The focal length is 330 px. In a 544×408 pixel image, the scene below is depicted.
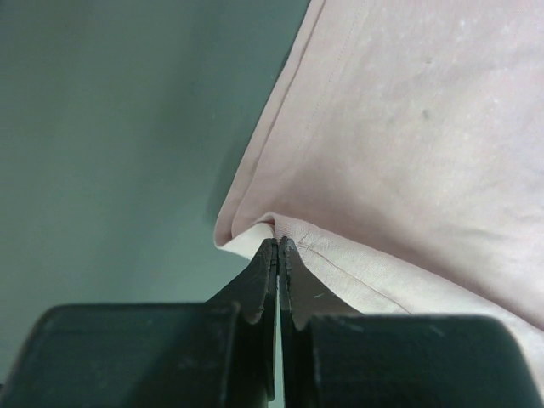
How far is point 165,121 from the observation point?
189 mm

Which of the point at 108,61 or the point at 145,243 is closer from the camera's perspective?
the point at 108,61

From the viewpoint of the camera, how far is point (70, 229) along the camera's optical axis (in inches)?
8.03

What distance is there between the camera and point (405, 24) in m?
0.188

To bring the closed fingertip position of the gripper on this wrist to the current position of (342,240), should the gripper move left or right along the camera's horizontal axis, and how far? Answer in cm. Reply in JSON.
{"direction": "right", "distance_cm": 4.1}

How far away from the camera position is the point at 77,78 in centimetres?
17.5

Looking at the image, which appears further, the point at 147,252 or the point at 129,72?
the point at 147,252

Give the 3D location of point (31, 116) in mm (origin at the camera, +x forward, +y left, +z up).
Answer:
(179, 133, 48)

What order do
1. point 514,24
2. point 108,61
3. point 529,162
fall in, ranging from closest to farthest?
1. point 108,61
2. point 514,24
3. point 529,162

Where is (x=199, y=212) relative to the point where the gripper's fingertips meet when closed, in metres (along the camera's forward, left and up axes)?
(0.062, 0.050, 0.014)

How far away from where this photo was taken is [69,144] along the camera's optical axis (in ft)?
0.612

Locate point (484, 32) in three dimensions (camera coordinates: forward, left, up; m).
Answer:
(0.195, -0.123, 0.102)

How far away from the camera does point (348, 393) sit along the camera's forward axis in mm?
29

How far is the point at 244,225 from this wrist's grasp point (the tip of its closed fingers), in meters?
0.070

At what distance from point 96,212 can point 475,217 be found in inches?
10.13

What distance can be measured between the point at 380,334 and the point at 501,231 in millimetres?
267

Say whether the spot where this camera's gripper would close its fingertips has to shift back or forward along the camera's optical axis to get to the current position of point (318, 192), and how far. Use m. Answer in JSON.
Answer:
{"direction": "forward", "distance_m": 0.066}

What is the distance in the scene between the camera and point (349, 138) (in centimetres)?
20.5

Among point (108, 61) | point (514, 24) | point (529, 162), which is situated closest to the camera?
point (108, 61)

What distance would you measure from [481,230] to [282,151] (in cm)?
16.2

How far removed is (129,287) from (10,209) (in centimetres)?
8.4

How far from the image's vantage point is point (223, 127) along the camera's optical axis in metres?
0.195

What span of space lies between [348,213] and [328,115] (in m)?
0.067

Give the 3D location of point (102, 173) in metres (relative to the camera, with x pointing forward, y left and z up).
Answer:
(0.195, 0.103, 0.018)

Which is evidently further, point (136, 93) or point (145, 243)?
point (145, 243)

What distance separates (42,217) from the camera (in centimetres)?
19.9

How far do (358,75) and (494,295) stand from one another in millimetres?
211
